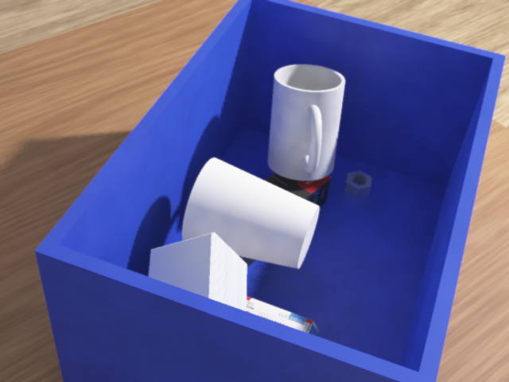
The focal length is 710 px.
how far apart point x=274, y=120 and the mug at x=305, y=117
approximately 3.6 cm
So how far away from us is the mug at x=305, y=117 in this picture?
approximately 66.4 cm
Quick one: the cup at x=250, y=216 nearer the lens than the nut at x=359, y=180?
yep
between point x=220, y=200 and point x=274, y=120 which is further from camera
point x=274, y=120
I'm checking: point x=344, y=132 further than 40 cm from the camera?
yep
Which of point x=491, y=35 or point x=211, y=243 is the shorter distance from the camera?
point x=211, y=243
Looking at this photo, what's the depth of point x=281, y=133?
approximately 68.3 cm
